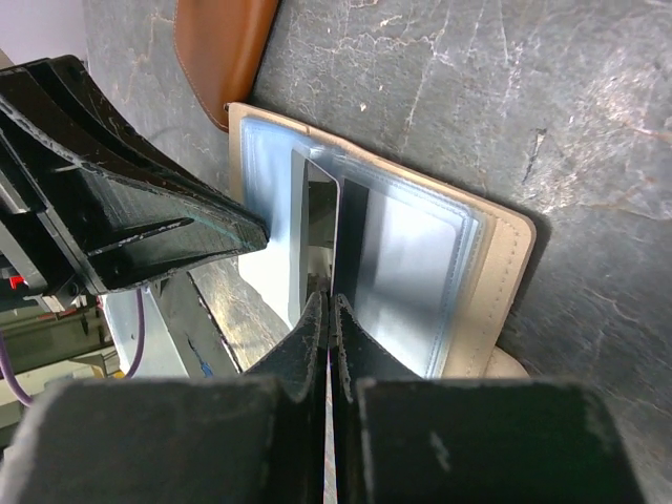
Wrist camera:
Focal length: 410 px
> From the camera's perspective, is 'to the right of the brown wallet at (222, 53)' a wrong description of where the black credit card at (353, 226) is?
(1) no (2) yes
(1) no
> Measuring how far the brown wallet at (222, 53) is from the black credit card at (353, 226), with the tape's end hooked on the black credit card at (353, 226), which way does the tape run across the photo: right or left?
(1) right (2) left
(2) left
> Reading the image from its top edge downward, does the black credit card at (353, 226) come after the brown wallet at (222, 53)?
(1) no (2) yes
(2) yes
